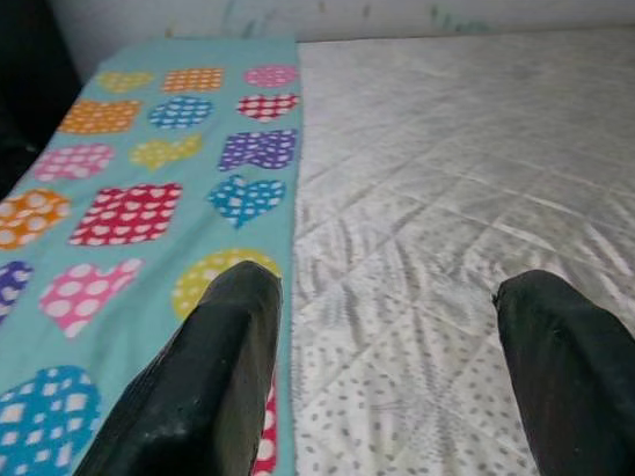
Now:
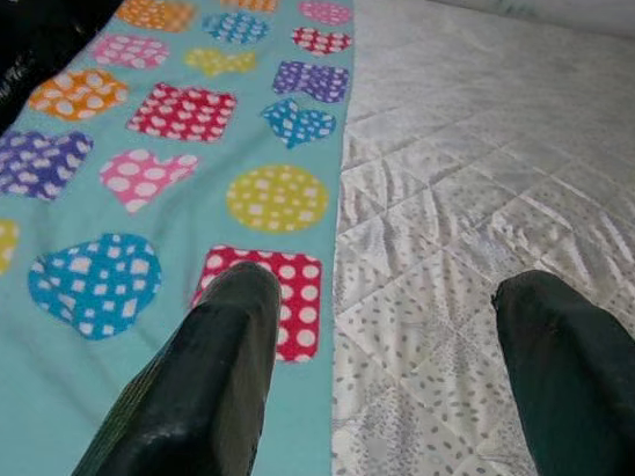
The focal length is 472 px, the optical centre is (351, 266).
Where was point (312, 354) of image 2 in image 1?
[271, 470]
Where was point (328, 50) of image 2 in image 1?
[275, 113]
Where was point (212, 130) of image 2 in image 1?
[157, 226]
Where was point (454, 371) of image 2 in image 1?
[439, 455]
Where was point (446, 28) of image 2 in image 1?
[396, 62]
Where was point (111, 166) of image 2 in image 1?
[52, 289]
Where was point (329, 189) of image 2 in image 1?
[282, 264]
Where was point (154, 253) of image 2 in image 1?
[92, 382]
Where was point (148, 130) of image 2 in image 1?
[91, 241]
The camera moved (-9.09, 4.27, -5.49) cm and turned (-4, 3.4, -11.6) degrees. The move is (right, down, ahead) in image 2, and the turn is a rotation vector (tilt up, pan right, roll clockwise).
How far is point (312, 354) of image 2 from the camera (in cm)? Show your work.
Match in image 1: (271, 470)
Lens distortion: small
Without the rotation = (271, 470) rotated by (4, -3.4, 11.6) degrees = (209, 412)
Disparity in x = 209 - 312 = -103 px
Pixels from centre = 209 - 351 = -142 px
Depth = (focal length * move right - pixels from centre * move ahead) / disparity = (472 * (-9.09) - (-142) * (-5.49)) / (-103) = (-4290.48 - 779.58) / (-103) = -5070.06 / (-103) = 49.2 cm
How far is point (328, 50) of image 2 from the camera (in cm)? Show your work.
Match in image 1: (275, 113)
Lens distortion: small
Without the rotation = (275, 113) rotated by (4, -3.4, 11.6) degrees = (281, 59)
Disparity in x = 281 - 328 = -47 px
Pixels from centre = 281 - 351 = -70 px
Depth = (focal length * move right - pixels from centre * move ahead) / disparity = (472 * (-9.09) - (-70) * (-5.49)) / (-47) = (-4290.48 - 384.3) / (-47) = -4674.78 / (-47) = 99.5 cm
